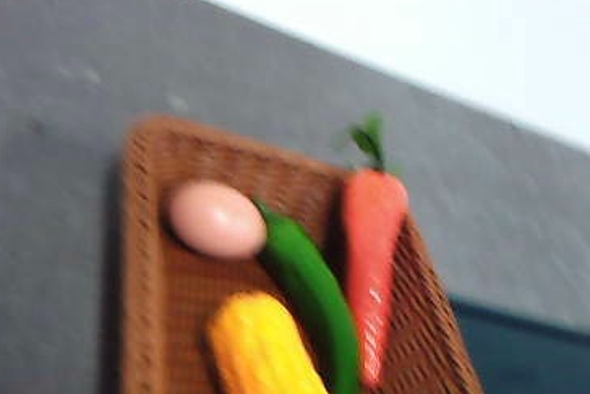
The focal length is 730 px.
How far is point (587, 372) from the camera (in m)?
0.591
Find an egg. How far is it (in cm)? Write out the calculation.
Location: (214, 218)
Edges: (169, 219), (261, 219)
Apparent span = 261 − 169 = 92 px
Physical span ≈ 5.5 cm
Distance from the camera = focal length × physical span ÷ apparent span = 730 × 5.5 ÷ 92 = 43.6 cm
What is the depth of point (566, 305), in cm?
65.2
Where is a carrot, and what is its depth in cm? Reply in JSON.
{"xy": [373, 193], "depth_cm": 47.2}
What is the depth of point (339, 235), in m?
0.484
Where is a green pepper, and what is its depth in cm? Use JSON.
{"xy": [290, 256], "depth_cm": 45.0}
